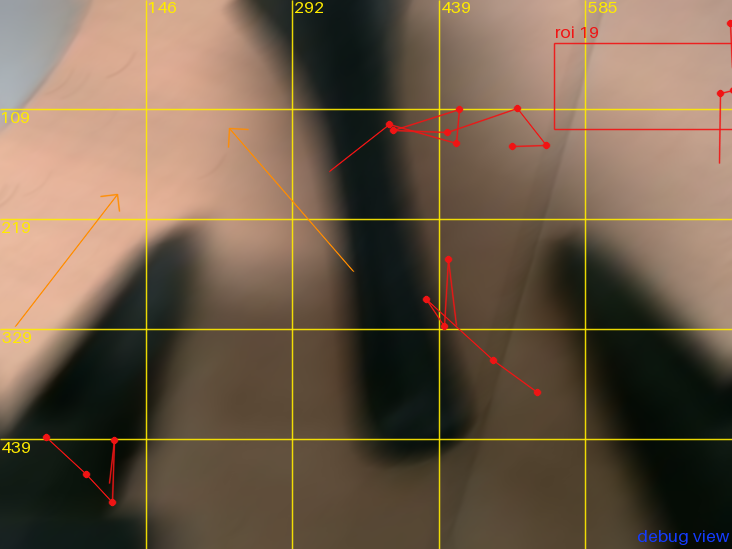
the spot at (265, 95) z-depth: 14.4 centimeters
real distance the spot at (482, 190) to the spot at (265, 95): 6.2 centimeters
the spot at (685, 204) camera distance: 14.1 centimeters
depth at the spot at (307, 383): 12.7 centimeters
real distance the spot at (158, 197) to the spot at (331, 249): 4.6 centimeters
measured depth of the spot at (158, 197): 13.7 centimeters
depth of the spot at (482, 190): 14.1 centimeters
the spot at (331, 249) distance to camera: 13.5 centimeters
